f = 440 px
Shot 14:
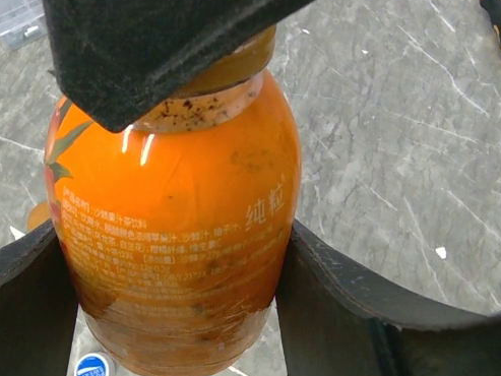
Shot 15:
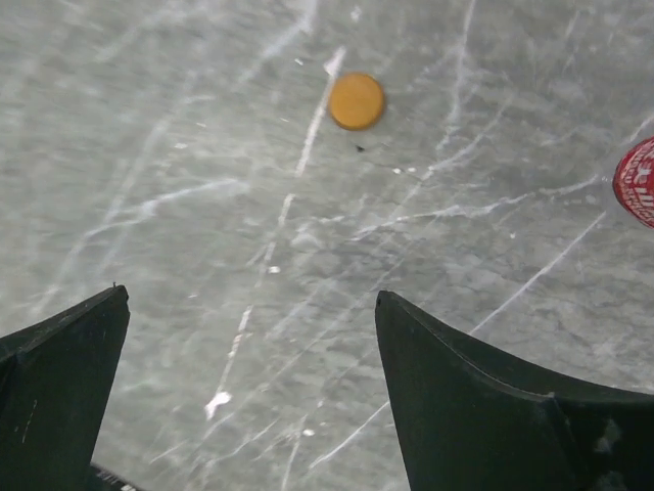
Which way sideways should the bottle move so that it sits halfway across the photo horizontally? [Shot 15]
left
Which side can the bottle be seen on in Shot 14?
left
